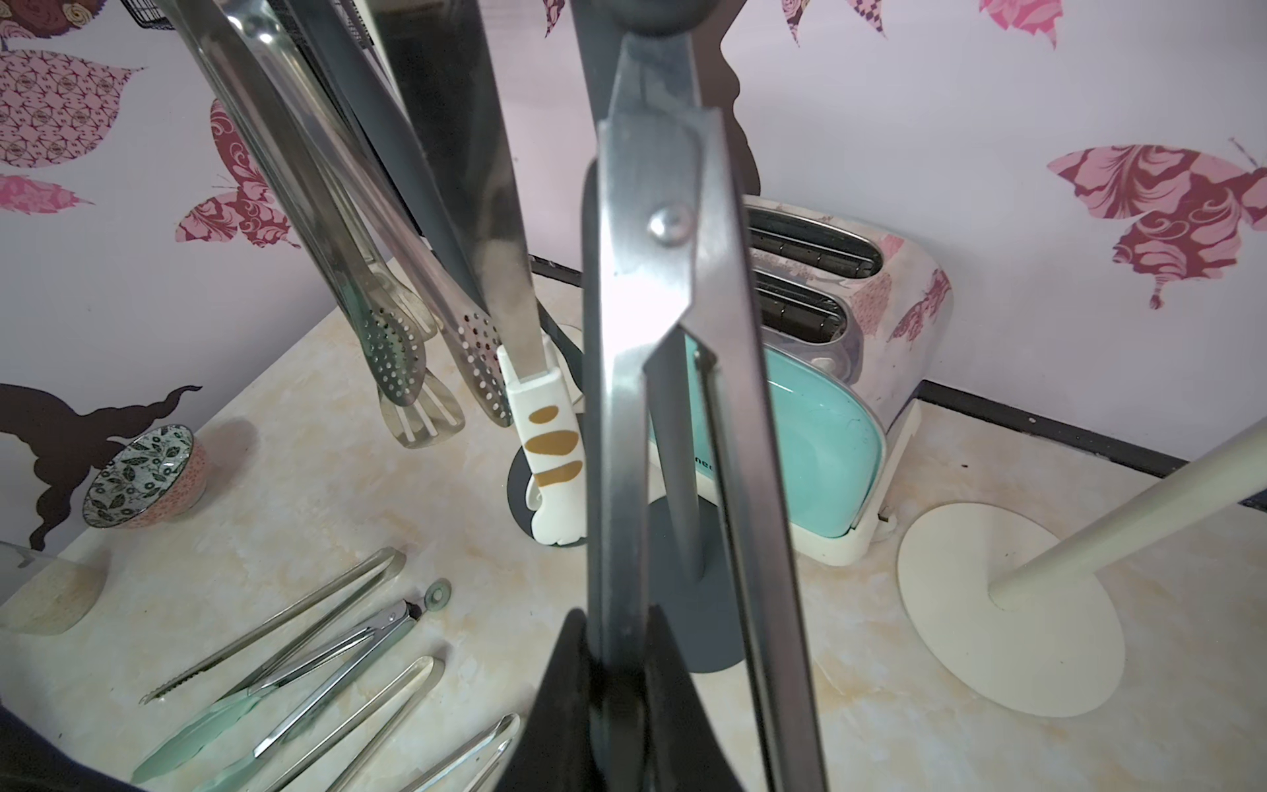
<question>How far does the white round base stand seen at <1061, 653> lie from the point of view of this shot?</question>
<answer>It's 31.3 centimeters away.</answer>
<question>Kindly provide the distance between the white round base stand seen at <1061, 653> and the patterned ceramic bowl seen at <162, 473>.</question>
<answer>Estimated: 90.3 centimeters.</answer>
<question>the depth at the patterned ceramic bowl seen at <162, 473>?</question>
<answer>Its depth is about 54.3 centimeters.</answer>
